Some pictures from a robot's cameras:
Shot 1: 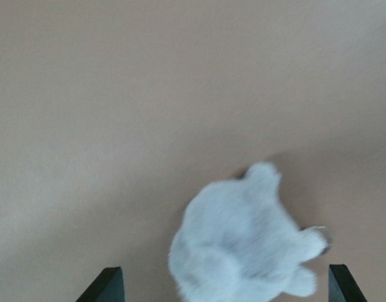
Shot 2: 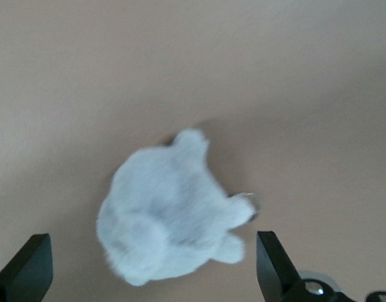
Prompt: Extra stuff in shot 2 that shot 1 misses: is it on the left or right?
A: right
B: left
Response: A

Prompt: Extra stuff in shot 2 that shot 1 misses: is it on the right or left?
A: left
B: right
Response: B

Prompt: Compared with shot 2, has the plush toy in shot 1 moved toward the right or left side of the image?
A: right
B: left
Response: A

